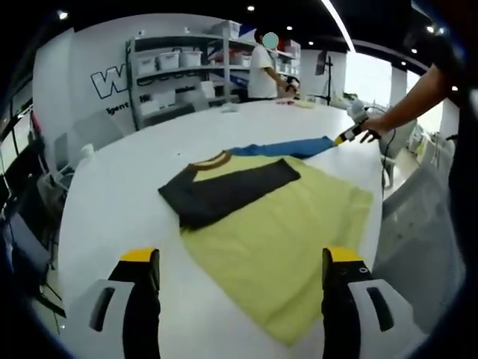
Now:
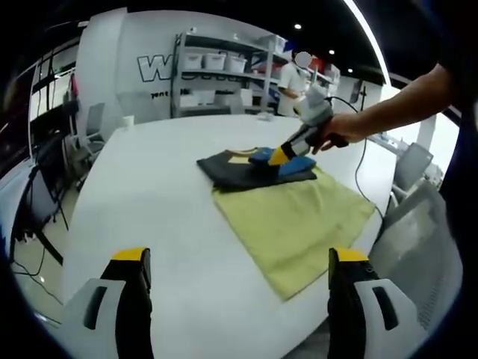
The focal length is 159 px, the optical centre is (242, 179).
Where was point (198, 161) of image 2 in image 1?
[160, 190]
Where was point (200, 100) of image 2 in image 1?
[161, 103]
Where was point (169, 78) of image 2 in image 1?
[126, 88]
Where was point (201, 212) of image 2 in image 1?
[174, 263]
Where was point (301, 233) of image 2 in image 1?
[296, 264]
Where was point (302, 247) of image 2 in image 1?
[300, 282]
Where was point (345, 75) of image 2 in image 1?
[306, 48]
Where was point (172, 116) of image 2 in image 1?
[137, 127]
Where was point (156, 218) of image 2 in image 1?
hidden
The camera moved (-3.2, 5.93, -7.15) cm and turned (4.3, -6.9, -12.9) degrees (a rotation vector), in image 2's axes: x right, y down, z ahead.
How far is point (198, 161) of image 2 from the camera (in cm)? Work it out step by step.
In image 1: (160, 190)
Lens distortion: too large to triangulate
Depth by eye ≈ 41.9 cm
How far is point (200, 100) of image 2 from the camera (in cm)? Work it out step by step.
In image 1: (161, 103)
Lens distortion: too large to triangulate
Depth by eye ≈ 220.7 cm
